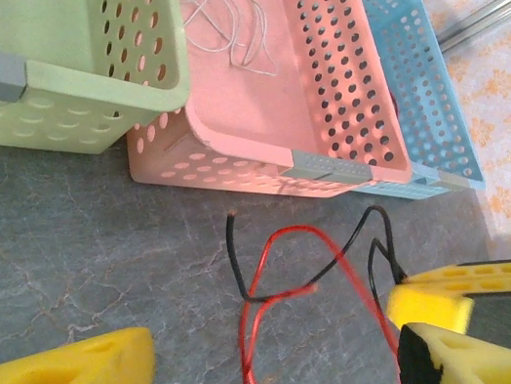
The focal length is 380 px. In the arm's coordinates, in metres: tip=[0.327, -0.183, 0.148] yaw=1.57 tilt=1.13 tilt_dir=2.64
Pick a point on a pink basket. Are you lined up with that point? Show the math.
Pink basket: pixel (312, 130)
Going straight down, the gripper lands at: (75, 368)
Error right in the picture ≈ 0.171 m
Error up in the picture ≈ 0.220 m
Picture right, in the arm's axes = (cos(yaw), sin(yaw)) = (cos(1.57), sin(1.57)) = (0.001, 1.000)
Picture up, in the arm's axes = (-sin(yaw), cos(yaw)) = (-1.000, 0.001)
Move = error right × picture right + error up × picture up = 0.171 × (0.001, 1.000) + 0.220 × (-1.000, 0.001) = (-0.220, 0.171) m
Target = tip + move = (0.327, -0.183) + (-0.220, 0.171) = (0.107, -0.012) m
Distance to move = √((-0.220)² + 0.171²) = 0.279 m
Lined up (within 0.02 m)? 0.279 ≥ 0.02, so no
